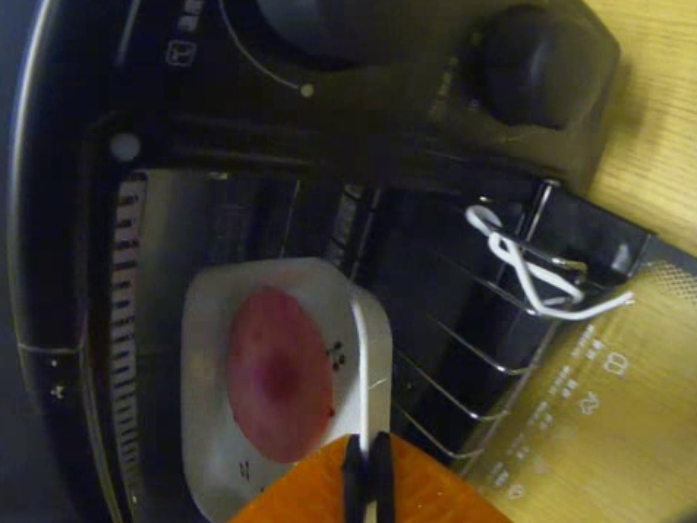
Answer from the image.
(1) Find the distance between the surface at (485, 406) and the camera. Measure in m.
Solution: 0.166 m
(2) Estimate depth: the surface at (155, 88). Measure in m.
Solution: 0.065 m
(3) Tell me: the surface at (330, 498) or the surface at (546, 331), which is nearer the camera?
Solution: The surface at (330, 498)
(4) At what distance from the camera does the surface at (554, 235) appear, in m?
Solution: 0.145 m
(5) Let me know the depth of the surface at (668, 517). Measure in m.
Solution: 0.128 m
(6) Depth of the surface at (561, 197) from the viewer, in m?
Solution: 0.142 m
